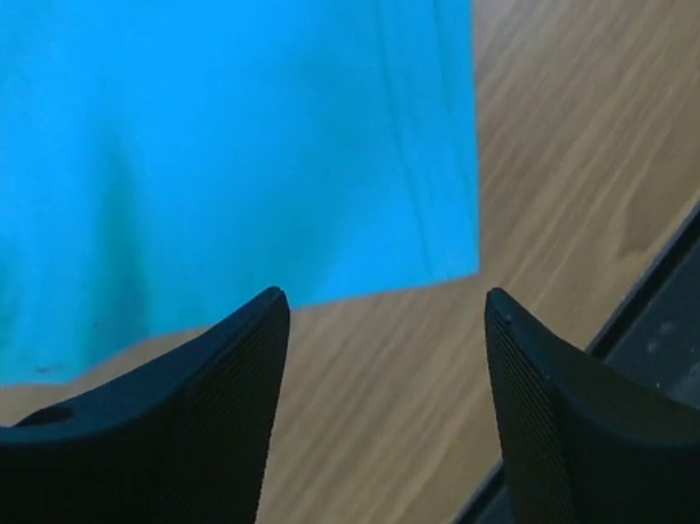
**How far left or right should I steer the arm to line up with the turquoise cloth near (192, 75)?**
Probably 6.1 centimetres to the left.

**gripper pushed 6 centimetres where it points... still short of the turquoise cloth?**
Yes

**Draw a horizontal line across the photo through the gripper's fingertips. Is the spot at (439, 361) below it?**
Yes.

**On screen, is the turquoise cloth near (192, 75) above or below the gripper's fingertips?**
The turquoise cloth near (192, 75) appears above the gripper's fingertips in the 2D image.

